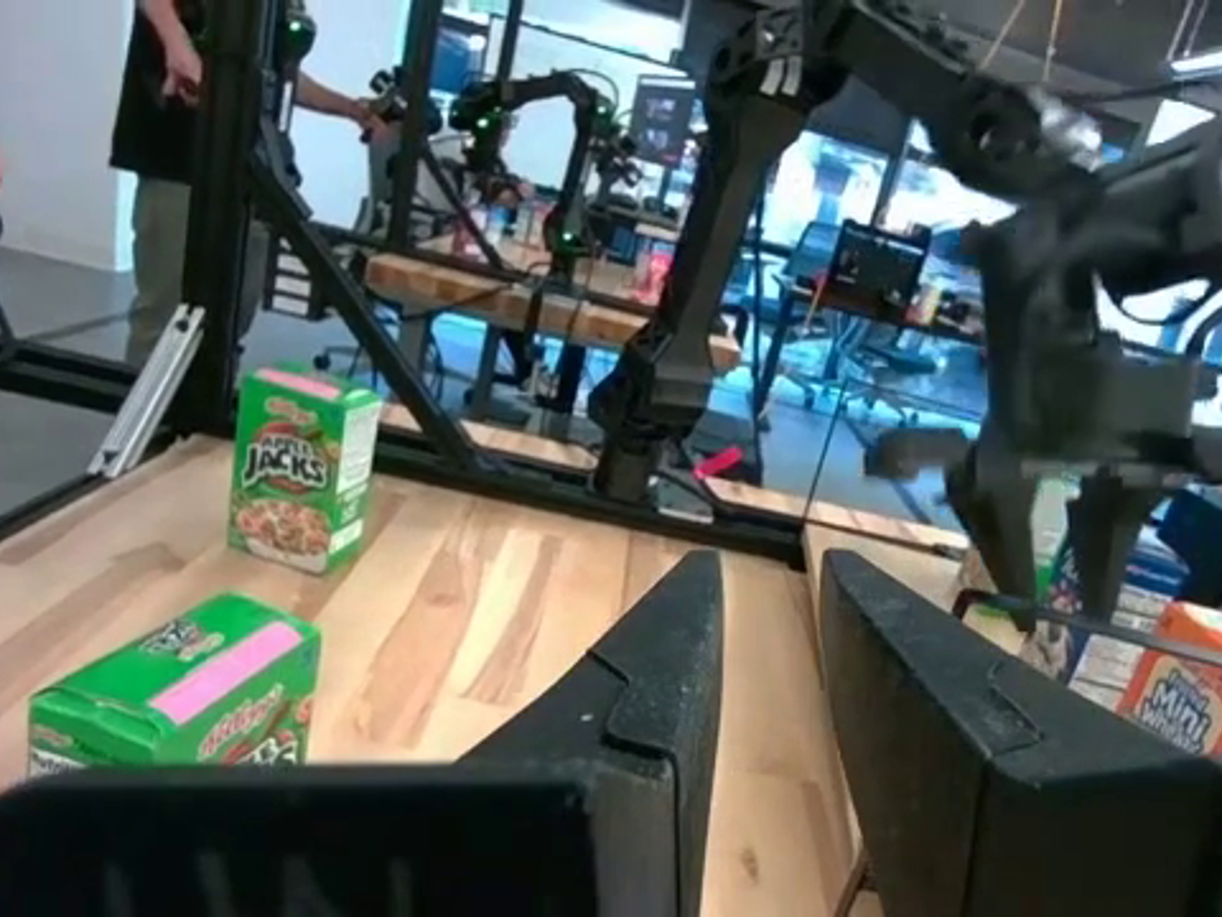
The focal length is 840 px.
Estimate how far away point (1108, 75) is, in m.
4.212
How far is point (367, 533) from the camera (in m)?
0.612
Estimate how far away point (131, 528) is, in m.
0.534
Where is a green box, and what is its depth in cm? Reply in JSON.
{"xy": [197, 696], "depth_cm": 24.3}
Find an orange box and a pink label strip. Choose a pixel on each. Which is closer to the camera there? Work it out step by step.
Orange box: pixel (1220, 711), depth ≈ 37.2 cm
Pink label strip: pixel (248, 658), depth ≈ 26.5 cm
Depths: 26.5 < 37.2
Closer: pink label strip
